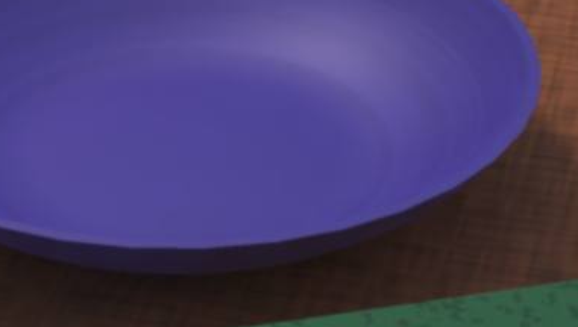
how far away is the bowl located at 181,87 from the camera in this shot
Answer in centimeters.
56.8 cm
how far away is the spot at pixel 88,61 from the camera in this shot
Answer in centimeters.
57.5 cm
how far away is the spot at pixel 383,298 from the camera in this shot
Answer in centimeters.
48.7 cm
